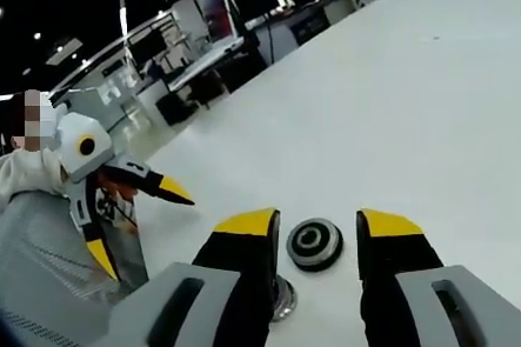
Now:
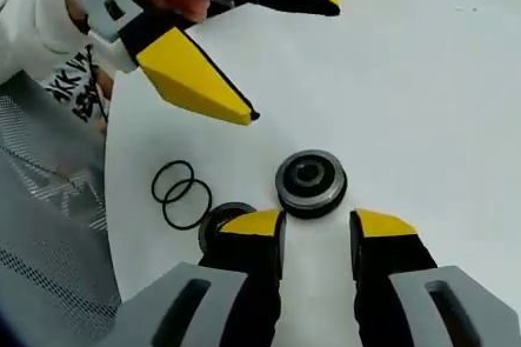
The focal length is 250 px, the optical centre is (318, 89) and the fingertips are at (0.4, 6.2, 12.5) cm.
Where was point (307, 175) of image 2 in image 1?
[309, 240]
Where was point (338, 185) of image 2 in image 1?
[334, 241]
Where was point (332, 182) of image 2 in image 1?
[328, 241]
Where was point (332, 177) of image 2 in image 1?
[328, 236]
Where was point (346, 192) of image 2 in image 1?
[343, 245]
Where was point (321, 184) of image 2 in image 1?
[321, 244]
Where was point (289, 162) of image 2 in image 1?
[294, 233]
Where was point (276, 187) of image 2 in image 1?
[288, 253]
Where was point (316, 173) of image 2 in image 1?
[315, 236]
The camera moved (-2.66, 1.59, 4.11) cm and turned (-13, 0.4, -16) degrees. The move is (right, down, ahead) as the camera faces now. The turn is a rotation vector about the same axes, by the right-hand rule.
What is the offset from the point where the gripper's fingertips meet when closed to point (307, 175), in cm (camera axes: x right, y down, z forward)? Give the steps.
Match in image 1: (309, 240)
Lens distortion: too large to triangulate
Estimated depth ≈ 13.8 cm
Right of the camera ≈ -0.6 cm
Down from the camera ≈ 5.0 cm
From the fingertips = (right, down, depth) − fingertips = (-0.6, 5.0, 13.8) − (0.4, 6.2, 12.5) = (-1.0, -1.2, 1.3) cm
Would the fingertips close on that exact spot? maybe
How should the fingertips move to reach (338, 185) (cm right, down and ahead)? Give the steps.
Match in image 1: (334, 241)
Lens distortion: too large to triangulate
Estimated depth ≈ 13.2 cm
Right of the camera ≈ 1.1 cm
Down from the camera ≈ 5.4 cm
From the fingertips = (right, down, depth) − fingertips = (1.1, 5.4, 13.2) − (0.4, 6.2, 12.5) = (0.7, -0.8, 0.7) cm
Would the fingertips close on that exact spot? maybe
